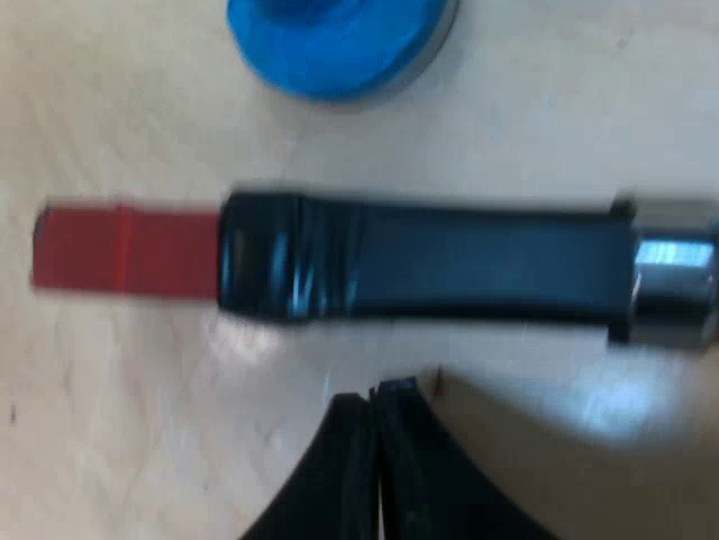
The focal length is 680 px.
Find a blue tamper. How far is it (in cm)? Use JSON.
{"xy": [336, 39], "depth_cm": 13.5}
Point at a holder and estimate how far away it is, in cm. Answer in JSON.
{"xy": [449, 276], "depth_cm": 10.7}
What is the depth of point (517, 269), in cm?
10.4
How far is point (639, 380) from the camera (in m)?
0.115
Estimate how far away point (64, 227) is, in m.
0.135
